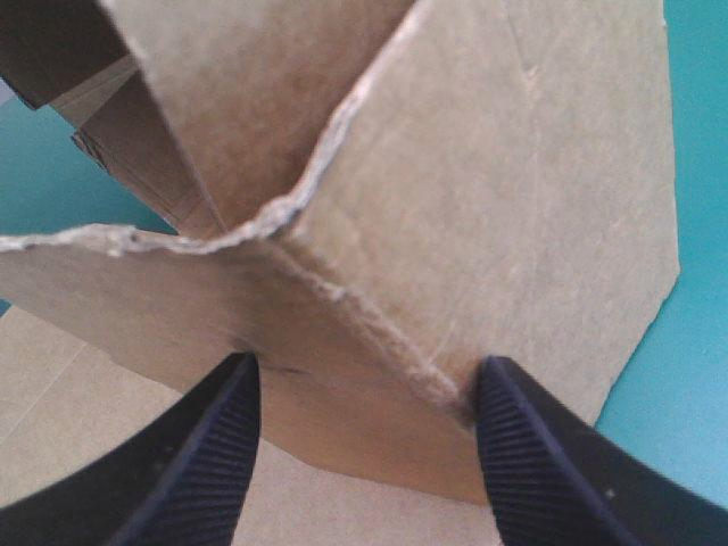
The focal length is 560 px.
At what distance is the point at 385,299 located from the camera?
9.0cm

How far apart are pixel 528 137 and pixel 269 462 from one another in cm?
20.8

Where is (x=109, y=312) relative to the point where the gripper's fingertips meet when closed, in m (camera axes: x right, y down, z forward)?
(-0.061, -0.017, 0.010)

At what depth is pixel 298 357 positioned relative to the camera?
0.376ft

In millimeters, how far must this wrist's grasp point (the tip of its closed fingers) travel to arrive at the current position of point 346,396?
9

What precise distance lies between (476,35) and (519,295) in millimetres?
59

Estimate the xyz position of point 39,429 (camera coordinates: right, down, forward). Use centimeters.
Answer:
(-19.9, 11.2, 34.9)

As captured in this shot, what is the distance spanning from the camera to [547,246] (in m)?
0.13

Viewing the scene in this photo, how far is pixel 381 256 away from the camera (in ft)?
0.28

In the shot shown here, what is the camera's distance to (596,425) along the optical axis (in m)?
0.21

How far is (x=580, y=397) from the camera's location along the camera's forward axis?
0.605ft

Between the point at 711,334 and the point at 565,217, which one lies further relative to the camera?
the point at 711,334

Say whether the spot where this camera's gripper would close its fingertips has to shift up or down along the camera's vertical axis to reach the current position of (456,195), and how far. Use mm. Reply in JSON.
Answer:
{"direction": "up", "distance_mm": 41}

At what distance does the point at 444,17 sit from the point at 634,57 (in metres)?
0.07

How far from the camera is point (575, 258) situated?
5.61 inches

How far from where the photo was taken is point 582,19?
0.11 m

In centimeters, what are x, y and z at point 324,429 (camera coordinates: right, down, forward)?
(-1.2, 5.6, 17.3)

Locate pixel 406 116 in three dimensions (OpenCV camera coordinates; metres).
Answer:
(0.007, -0.019, 0.083)

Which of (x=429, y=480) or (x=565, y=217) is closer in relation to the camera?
(x=565, y=217)

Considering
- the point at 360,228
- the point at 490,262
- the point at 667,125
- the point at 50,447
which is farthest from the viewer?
the point at 50,447

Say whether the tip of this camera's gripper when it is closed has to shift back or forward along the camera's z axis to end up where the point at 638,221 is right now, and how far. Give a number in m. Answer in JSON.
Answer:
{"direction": "forward", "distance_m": 0.047}

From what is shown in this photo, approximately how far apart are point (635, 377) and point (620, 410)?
0.01m

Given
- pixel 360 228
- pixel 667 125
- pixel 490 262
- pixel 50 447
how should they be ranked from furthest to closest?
pixel 50 447
pixel 667 125
pixel 490 262
pixel 360 228

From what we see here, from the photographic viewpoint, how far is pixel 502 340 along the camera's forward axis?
12.4 cm

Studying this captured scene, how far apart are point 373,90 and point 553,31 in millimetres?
47

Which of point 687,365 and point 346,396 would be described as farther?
point 687,365

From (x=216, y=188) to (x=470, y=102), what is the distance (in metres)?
0.04
